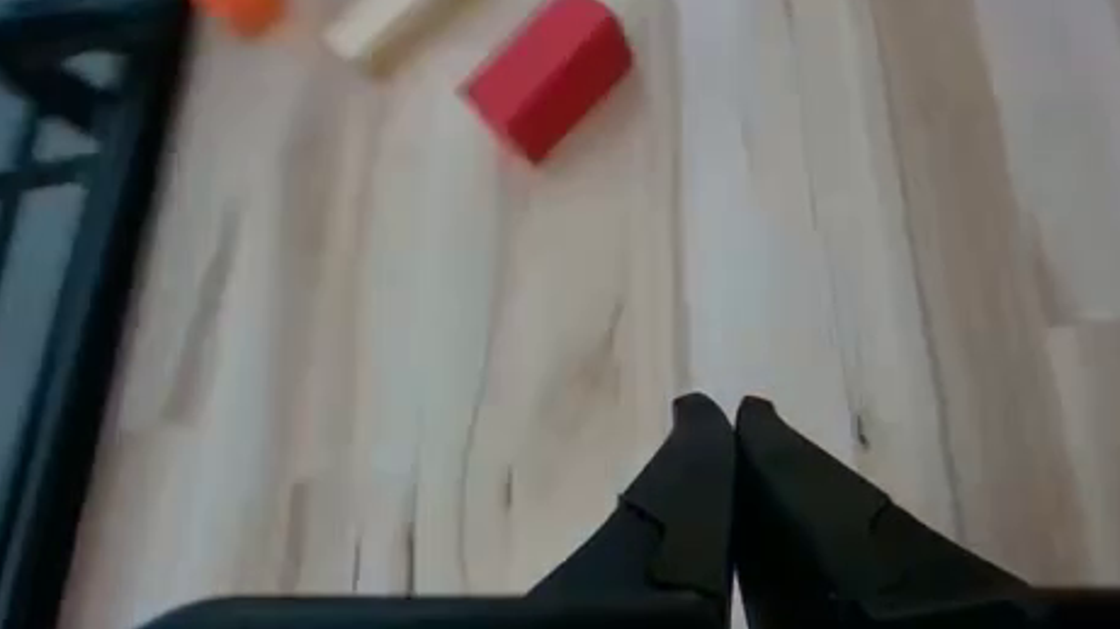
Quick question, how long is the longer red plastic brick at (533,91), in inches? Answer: 2.4 in
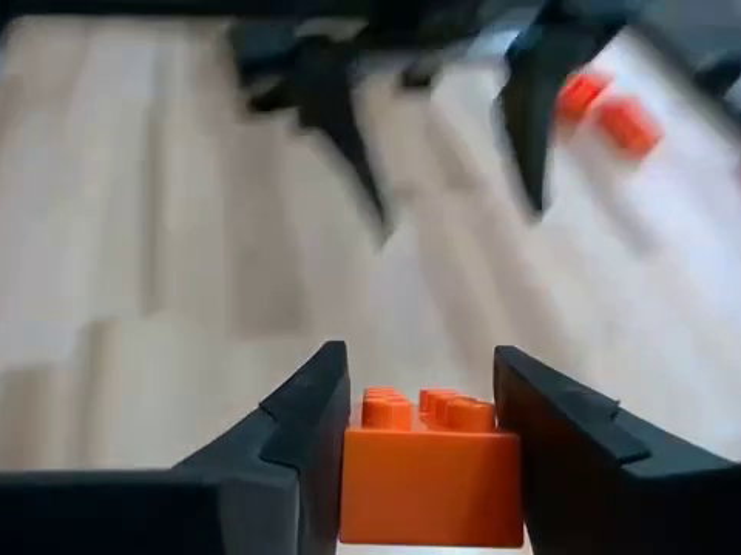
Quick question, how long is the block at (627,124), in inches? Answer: 2.6 in
